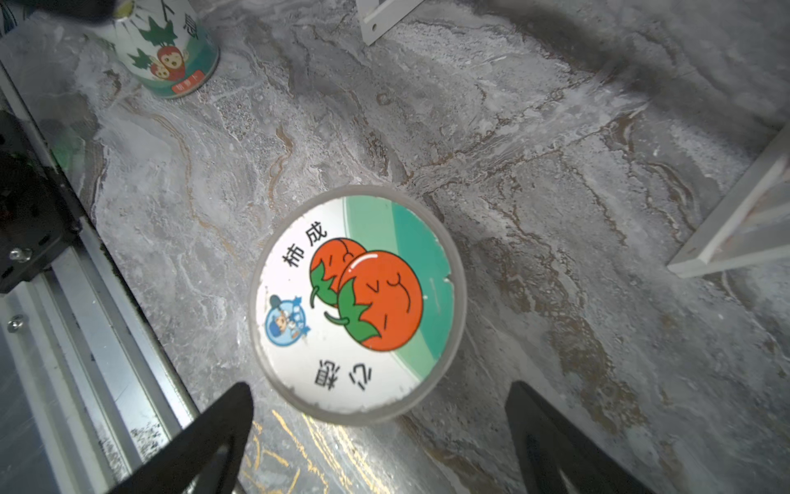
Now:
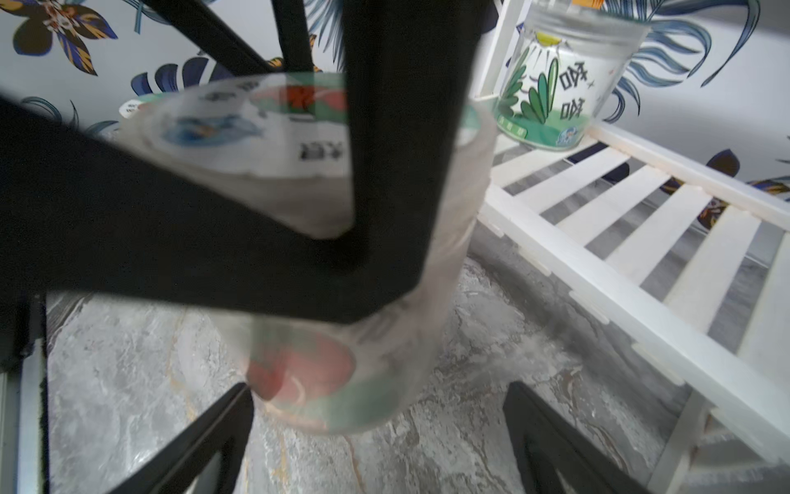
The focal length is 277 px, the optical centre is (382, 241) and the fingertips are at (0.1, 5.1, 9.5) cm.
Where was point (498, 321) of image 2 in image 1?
[533, 82]
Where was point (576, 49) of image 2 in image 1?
out of view
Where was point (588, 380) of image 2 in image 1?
[654, 118]
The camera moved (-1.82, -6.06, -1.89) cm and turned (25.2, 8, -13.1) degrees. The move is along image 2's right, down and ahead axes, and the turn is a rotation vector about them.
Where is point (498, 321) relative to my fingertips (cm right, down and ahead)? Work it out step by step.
In image 1: (533, 82)
Lens distortion: small, but non-square pixels can throw off triangulation
Depth by eye ≈ 28.2 cm
Right of the camera ≈ 11.8 cm
Down from the camera ≈ 7.6 cm
Offset = (right, down, depth) - fingertips = (11.8, 7.6, 28.2) - (0.1, 5.1, 9.5) = (11.7, 2.5, 18.7) cm
Would the fingertips close on that exact spot? no
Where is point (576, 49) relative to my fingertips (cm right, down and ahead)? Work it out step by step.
In image 1: out of view, so can't triangulate
Depth by eye ≈ 19.5 cm
Right of the camera ≈ 13.7 cm
Down from the camera ≈ -12.7 cm
Offset = (right, down, depth) - fingertips = (13.7, -12.7, 19.5) - (0.1, 5.1, 9.5) = (13.6, -17.8, 10.0) cm
Would the fingertips close on that exact spot? no
